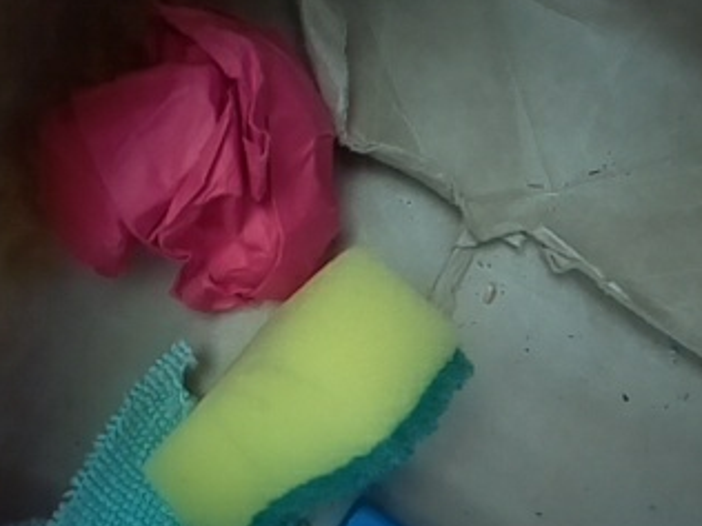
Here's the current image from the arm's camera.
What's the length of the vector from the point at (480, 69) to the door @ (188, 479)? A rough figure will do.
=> This photo doesn't show any door.
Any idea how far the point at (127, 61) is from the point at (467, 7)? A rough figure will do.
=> about 8cm
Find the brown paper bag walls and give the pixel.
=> (656, 76)
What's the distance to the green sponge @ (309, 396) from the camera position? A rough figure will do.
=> about 11cm
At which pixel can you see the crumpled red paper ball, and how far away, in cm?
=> (198, 158), 12cm
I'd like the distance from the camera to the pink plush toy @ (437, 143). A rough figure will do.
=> I can't tell, because I don't see any pink plush toy.
